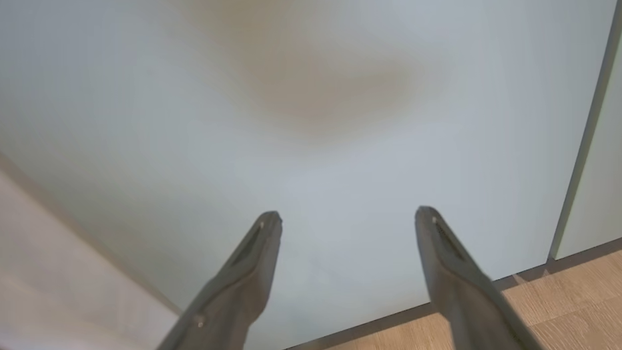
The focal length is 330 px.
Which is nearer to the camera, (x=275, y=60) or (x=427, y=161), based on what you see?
(x=275, y=60)

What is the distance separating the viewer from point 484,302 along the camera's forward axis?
0.068 metres

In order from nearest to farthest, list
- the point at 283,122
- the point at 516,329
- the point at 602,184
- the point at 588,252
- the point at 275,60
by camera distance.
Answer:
the point at 516,329
the point at 275,60
the point at 283,122
the point at 602,184
the point at 588,252

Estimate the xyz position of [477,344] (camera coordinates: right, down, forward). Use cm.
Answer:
(3.4, 3.5, 6.3)

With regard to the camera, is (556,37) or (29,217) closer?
(556,37)

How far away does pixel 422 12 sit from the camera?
189 millimetres

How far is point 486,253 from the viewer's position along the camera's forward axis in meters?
0.357

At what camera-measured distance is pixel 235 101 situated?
8.33 inches

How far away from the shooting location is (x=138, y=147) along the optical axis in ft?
0.732

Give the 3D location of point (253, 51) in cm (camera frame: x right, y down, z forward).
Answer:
(-3.3, -7.1, 19.4)

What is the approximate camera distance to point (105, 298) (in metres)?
0.313

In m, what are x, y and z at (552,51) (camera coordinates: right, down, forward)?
(0.172, -0.089, 0.213)

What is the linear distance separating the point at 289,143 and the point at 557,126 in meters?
0.226

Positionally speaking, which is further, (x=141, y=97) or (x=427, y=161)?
(x=427, y=161)

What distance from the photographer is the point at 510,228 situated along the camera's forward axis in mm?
333

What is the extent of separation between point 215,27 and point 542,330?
52.0cm

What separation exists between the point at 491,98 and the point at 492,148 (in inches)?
1.93

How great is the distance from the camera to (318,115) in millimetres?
224

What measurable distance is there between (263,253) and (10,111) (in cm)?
20.0

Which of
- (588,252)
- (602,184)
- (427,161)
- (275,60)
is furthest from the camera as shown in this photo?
(588,252)

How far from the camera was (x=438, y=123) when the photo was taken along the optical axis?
0.783ft

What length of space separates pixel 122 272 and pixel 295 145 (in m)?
0.191

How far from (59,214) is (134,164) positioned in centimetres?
7.4
